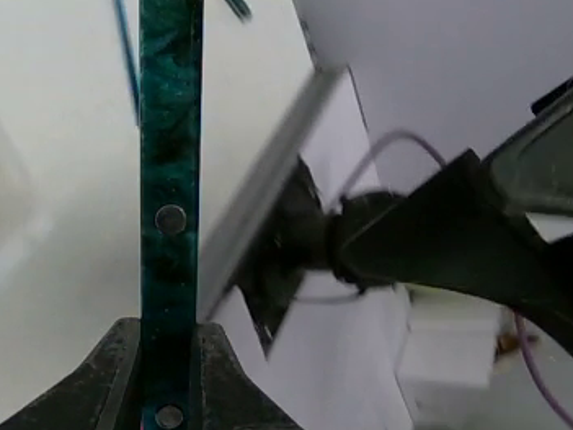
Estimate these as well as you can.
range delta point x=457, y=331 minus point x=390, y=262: 32.1in
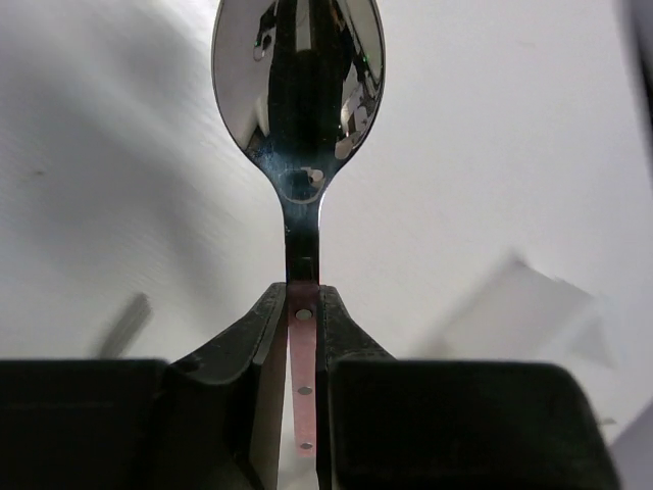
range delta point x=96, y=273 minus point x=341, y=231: -2.1in
